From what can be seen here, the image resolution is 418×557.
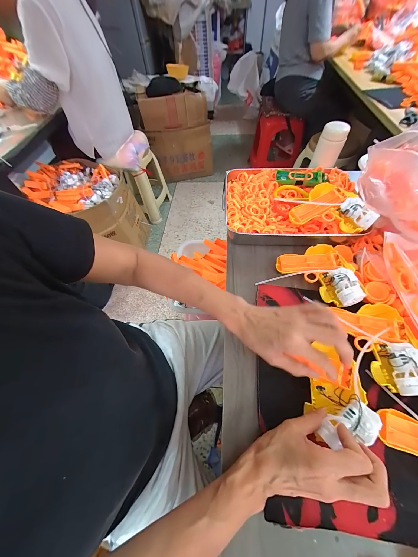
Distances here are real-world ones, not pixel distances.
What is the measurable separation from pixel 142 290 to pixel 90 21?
124.6 centimetres

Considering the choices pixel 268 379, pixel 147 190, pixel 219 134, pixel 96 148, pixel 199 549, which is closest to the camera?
pixel 199 549

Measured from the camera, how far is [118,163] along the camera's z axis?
46.06 inches

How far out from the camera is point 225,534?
21.0 cm

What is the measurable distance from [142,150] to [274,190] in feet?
3.47

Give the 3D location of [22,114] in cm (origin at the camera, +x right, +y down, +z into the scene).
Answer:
(-98.5, -86.6, 106.8)

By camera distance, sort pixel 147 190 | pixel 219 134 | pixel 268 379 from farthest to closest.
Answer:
pixel 219 134, pixel 147 190, pixel 268 379

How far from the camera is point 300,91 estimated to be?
1330 mm

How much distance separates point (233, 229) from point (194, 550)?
1.454ft

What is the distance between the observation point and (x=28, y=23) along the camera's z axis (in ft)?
2.47

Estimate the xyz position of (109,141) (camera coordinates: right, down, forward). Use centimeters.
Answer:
(-54.5, -75.5, 111.0)

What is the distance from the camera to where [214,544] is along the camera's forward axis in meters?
0.21

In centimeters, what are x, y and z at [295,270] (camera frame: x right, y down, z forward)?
(17.2, -1.6, 40.1)

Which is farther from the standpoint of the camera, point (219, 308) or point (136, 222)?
point (136, 222)

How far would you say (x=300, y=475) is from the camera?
21.1cm

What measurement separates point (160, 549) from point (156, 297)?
40.34 inches

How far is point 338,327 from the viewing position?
9.50 inches

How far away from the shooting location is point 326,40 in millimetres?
1192

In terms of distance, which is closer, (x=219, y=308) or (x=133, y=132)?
(x=219, y=308)

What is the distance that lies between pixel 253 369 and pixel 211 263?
1.155 feet

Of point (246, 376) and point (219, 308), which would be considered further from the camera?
point (246, 376)

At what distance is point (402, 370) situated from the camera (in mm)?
285

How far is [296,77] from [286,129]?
0.935 ft
